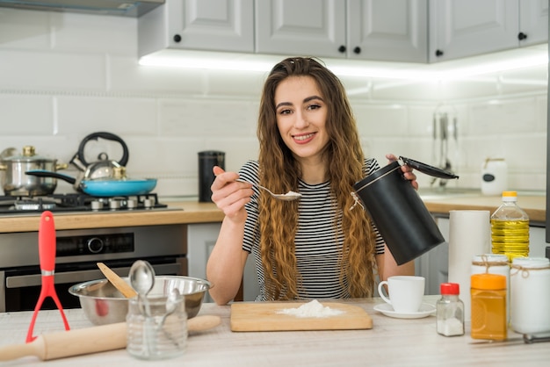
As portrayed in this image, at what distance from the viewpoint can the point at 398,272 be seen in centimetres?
196

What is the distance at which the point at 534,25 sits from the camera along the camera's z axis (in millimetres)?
2834

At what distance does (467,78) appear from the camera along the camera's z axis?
3639 millimetres

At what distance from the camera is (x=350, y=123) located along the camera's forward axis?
219 cm

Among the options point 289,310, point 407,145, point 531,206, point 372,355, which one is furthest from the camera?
point 407,145

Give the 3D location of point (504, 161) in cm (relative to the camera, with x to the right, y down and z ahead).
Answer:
(105, -10, 335)

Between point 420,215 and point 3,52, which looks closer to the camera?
point 420,215

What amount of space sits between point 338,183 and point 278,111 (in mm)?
271

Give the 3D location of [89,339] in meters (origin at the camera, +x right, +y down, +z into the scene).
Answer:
(-0.30, 0.25, 1.18)

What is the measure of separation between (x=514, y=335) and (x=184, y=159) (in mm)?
2195

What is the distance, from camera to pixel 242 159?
3.40m

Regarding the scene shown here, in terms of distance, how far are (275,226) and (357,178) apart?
295mm

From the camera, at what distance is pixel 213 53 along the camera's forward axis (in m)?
3.03

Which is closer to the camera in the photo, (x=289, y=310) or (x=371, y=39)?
(x=289, y=310)

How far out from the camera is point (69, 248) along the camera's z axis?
2.49 meters

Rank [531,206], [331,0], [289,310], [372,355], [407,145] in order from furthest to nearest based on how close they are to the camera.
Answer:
[407,145] → [331,0] → [531,206] → [289,310] → [372,355]

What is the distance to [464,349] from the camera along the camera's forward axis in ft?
3.96

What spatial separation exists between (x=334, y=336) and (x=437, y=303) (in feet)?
0.64

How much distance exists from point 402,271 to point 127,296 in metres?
0.83

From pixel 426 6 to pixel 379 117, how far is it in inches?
23.9

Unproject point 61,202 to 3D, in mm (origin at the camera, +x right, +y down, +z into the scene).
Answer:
(-823, 73, 2822)

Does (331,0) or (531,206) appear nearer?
(531,206)

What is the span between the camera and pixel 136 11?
10.1 feet
